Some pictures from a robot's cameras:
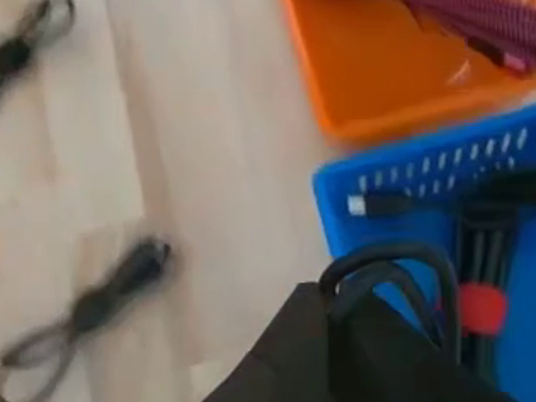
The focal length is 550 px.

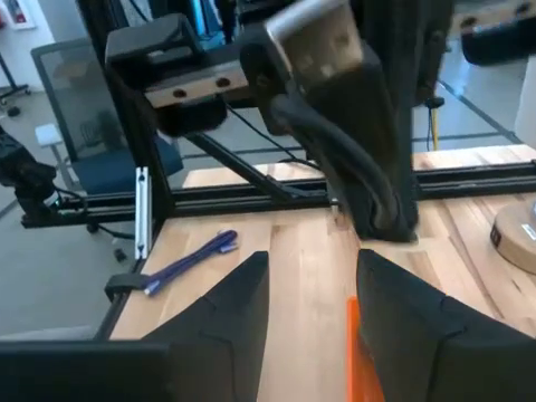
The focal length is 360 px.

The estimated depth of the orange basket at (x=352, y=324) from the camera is 0.367 meters.
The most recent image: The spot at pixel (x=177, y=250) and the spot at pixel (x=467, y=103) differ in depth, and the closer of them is the spot at pixel (x=177, y=250).
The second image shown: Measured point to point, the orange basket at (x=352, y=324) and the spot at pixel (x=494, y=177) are 0.451 meters apart.
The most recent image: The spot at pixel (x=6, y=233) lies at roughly 2.277 meters from the camera.
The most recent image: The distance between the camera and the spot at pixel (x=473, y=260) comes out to 0.489 meters.
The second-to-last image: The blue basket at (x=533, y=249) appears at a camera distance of 0.258 meters.
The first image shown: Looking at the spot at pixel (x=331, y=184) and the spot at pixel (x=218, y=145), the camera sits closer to the spot at pixel (x=331, y=184).
